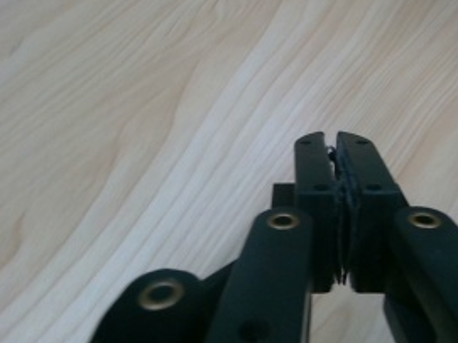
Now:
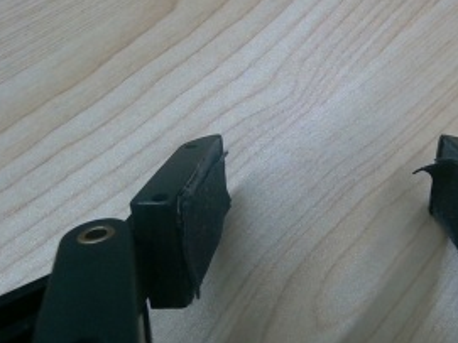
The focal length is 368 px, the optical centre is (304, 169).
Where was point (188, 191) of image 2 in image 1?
on the gripper
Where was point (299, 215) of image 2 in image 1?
out of view
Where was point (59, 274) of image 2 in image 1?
on the gripper
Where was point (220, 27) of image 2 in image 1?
[62, 267]
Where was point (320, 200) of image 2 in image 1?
out of view
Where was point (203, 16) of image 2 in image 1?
[47, 254]
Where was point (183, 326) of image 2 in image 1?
out of view
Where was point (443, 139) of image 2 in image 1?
on the gripper
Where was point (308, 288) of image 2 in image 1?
out of view
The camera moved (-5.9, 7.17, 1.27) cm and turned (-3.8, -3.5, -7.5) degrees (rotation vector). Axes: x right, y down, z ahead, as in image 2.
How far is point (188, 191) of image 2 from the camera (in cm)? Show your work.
In image 1: it moves with the camera, so can't triangulate
Estimated depth: about 7.0 cm
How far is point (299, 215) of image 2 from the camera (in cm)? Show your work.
In image 1: out of view, so can't triangulate
Estimated depth: about 10.8 cm
